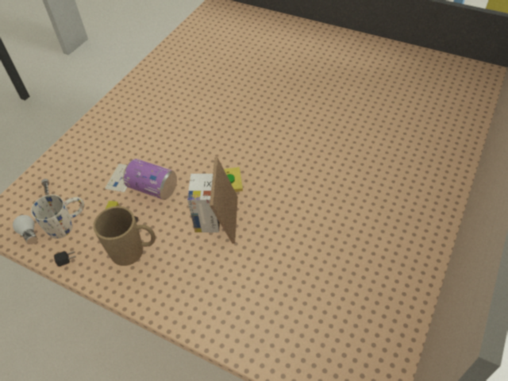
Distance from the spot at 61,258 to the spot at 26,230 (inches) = 4.6 inches
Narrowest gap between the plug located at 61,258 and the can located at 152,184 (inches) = 7.7 inches
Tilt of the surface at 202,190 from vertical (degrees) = 90 deg
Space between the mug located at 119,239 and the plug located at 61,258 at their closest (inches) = 2.8 inches
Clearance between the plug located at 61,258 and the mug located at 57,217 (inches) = 2.0 inches
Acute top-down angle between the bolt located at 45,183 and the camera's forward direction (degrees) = 18 deg
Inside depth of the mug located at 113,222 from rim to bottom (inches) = 4.4 inches
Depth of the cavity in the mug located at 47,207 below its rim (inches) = 3.0 inches
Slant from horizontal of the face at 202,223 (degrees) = 90 deg
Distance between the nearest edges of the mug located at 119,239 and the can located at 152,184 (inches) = 4.1 inches
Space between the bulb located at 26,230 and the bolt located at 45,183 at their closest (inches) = 3.1 inches
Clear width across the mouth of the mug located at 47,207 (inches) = 2.7 inches
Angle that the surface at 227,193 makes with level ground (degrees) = 76 deg
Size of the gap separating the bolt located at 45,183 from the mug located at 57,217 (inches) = 3.1 inches
